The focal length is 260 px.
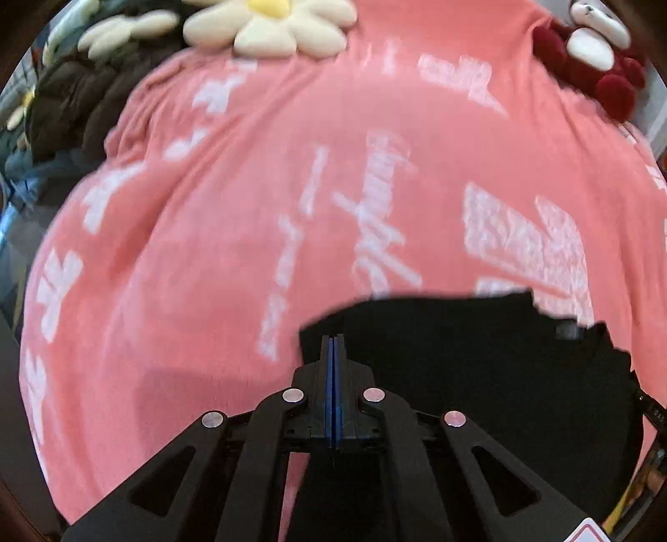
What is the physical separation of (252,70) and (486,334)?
1.853ft

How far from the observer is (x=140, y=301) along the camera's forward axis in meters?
0.169

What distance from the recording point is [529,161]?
28.7 cm

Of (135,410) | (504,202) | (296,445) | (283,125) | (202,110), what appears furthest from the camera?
(202,110)

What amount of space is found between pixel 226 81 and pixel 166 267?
403 mm

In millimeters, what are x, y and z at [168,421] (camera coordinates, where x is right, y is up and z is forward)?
(-111, -94, 126)

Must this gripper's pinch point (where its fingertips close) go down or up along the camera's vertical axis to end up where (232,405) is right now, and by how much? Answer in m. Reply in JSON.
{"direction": "down", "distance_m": 0.040}

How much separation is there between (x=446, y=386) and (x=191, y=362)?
0.516 feet

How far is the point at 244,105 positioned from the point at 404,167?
11.53 inches

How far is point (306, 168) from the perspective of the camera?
221 millimetres

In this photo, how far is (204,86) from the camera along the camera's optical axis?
1.117 feet

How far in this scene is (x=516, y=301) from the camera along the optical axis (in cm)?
15.9

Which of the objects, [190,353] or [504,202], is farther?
[504,202]

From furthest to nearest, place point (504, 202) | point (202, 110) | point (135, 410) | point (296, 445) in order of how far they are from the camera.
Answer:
point (202, 110)
point (504, 202)
point (135, 410)
point (296, 445)

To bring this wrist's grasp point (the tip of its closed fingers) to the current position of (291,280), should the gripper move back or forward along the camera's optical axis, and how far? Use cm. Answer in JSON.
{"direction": "forward", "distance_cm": 3.7}

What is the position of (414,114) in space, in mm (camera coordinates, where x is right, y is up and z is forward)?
(108, 225, 292)

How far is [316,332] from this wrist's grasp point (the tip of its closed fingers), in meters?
0.022

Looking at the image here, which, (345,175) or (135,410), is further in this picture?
(345,175)

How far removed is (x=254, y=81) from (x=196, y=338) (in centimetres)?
45.2

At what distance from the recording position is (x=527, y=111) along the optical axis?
415 mm

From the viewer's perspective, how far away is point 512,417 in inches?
4.62

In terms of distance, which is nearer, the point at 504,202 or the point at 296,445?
the point at 296,445

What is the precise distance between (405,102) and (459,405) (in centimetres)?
39.1

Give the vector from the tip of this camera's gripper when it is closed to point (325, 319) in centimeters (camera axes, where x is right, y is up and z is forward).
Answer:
(-0.6, 1.0, 2.4)

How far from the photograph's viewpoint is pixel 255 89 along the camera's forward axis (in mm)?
344

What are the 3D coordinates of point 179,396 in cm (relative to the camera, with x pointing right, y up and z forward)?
(-10.1, -7.6, 13.4)

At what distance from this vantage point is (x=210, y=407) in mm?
131
